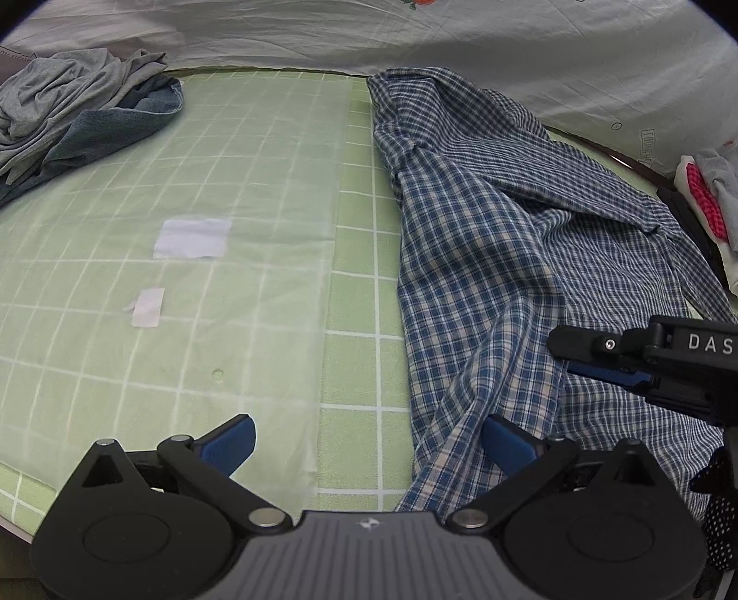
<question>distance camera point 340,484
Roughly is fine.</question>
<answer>16 cm</answer>
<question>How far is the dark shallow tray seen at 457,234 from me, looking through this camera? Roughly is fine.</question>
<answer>can't see any dark shallow tray</answer>
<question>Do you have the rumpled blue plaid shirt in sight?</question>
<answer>yes</answer>
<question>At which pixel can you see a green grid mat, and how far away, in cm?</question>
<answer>360,296, 23 cm</answer>
